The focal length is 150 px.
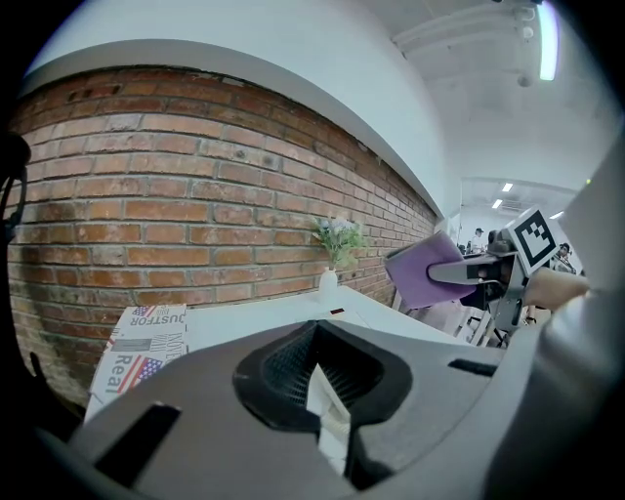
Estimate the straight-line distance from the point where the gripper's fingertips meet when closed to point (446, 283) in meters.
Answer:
0.211

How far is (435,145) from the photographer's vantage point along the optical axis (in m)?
1.062

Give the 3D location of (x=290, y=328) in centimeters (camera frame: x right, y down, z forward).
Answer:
(-1.7, 5.6, 9.5)

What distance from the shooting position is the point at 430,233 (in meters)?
1.748

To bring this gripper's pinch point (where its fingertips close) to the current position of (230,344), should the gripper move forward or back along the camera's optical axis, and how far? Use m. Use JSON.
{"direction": "back", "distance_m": 0.039}

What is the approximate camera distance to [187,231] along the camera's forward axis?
1.029 feet

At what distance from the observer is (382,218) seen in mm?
844

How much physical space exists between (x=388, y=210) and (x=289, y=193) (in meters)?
0.693

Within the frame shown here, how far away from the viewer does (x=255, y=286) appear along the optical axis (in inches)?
17.85

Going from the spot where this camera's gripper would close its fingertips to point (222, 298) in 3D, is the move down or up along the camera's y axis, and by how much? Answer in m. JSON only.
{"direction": "down", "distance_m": 0.098}

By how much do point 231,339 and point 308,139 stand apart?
65.3 cm

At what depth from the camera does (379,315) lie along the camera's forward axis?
448mm

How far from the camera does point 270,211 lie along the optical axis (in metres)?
0.441

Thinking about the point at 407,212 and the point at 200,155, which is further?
the point at 407,212

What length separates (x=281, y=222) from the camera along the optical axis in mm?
472

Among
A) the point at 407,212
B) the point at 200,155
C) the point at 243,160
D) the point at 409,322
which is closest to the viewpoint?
the point at 200,155

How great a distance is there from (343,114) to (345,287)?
71.1 cm

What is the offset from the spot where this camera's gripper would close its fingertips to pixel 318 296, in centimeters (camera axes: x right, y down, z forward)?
(0.8, 11.7, 40.0)

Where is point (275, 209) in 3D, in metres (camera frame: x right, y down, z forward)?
(-0.122, -0.125, 0.451)

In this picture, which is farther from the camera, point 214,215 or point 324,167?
point 324,167

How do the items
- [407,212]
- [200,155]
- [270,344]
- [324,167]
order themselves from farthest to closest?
[407,212] > [324,167] > [200,155] > [270,344]

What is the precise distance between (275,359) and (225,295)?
0.429 m

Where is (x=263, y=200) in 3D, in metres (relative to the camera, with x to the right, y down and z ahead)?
(-0.154, -0.146, 0.421)

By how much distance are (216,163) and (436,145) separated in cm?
191.9

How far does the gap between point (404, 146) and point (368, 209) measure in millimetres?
417

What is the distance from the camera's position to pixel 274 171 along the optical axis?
0.423 meters

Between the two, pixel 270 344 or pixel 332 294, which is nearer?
pixel 270 344
